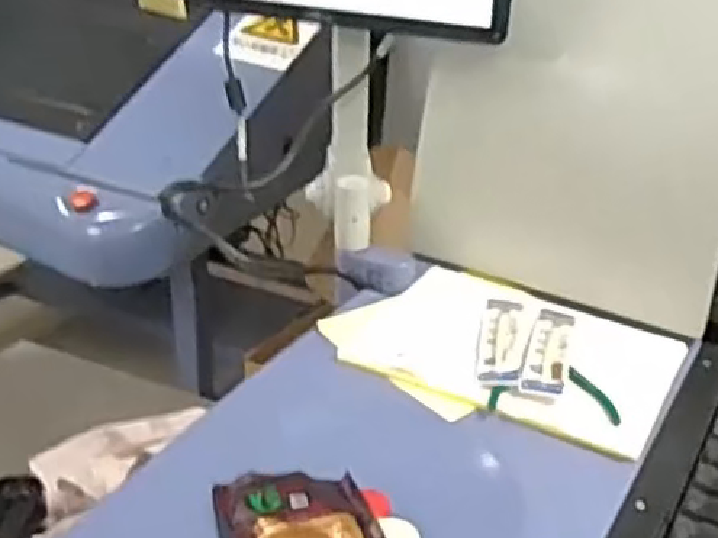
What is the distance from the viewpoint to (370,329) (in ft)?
3.272

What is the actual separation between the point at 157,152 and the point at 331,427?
36.02 inches

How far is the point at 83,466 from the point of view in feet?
3.863

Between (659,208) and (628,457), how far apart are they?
296mm

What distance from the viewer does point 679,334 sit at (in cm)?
102.1

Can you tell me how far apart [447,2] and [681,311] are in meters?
0.408

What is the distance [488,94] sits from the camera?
3.349ft

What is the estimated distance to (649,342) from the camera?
1.006 m

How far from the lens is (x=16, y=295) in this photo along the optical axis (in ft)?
8.874

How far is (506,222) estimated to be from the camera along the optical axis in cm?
106.4

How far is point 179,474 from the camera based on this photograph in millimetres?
843

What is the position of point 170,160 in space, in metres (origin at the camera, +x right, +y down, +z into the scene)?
(-0.303, -0.176, 1.655)

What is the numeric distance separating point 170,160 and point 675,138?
0.931m

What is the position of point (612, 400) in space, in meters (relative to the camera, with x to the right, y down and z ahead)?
(0.249, 0.129, 0.909)

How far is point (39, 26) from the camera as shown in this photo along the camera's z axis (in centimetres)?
242.1

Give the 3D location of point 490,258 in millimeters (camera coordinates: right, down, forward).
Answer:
(152, -11, 1082)

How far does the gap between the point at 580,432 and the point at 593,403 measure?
4.2cm
